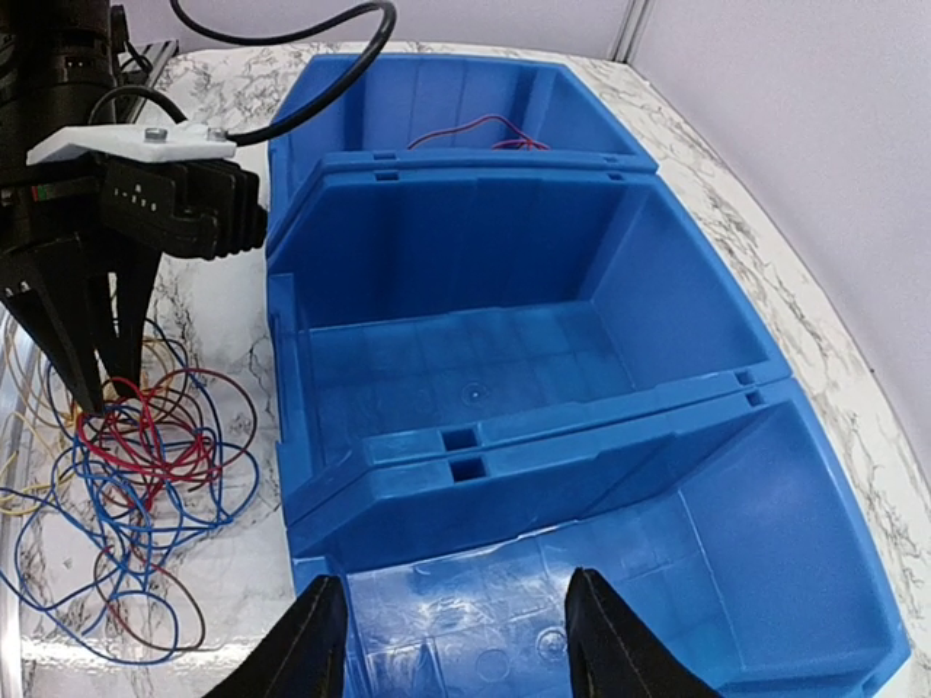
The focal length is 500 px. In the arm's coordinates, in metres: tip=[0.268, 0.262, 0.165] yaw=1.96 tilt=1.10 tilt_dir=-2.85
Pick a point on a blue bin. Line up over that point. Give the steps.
Blue bin: pixel (716, 512)
Going straight down, the gripper lands at: (401, 637)
Error right in the image: about 0.174 m
Error up in the image: about 0.055 m
Image right, in the arm's axes = (cos(yaw), sin(yaw)) = (cos(1.96), sin(1.96)) = (-0.379, 0.925)
Image up, in the arm's axes = (-sin(yaw), cos(yaw)) = (-0.925, -0.379)
Move = error right * image right + error up * image up = 0.174 * (-0.379, 0.925) + 0.055 * (-0.925, -0.379) = (-0.117, 0.140) m
New position = tip + move = (0.268, 0.262) + (-0.117, 0.140) = (0.151, 0.402) m
Length of the move = sqrt((-0.117)^2 + 0.140^2) = 0.182 m
Already lined up (within 0.02 m)? 0.182 >= 0.02, so no
